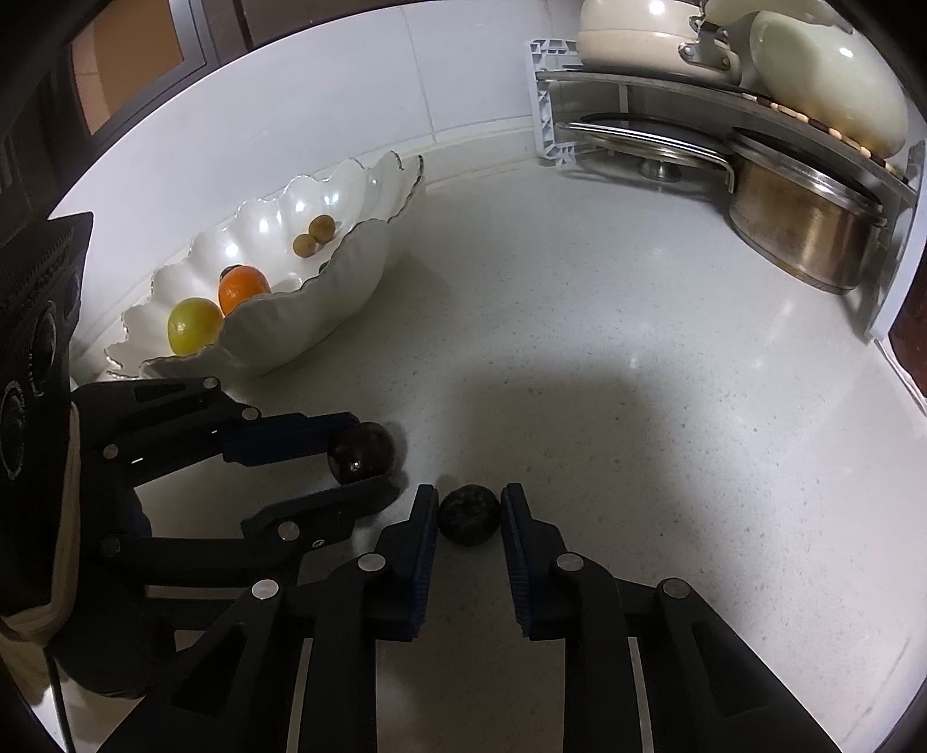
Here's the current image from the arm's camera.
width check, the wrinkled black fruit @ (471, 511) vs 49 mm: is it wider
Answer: No
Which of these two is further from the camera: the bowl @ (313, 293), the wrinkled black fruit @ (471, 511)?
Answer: The bowl
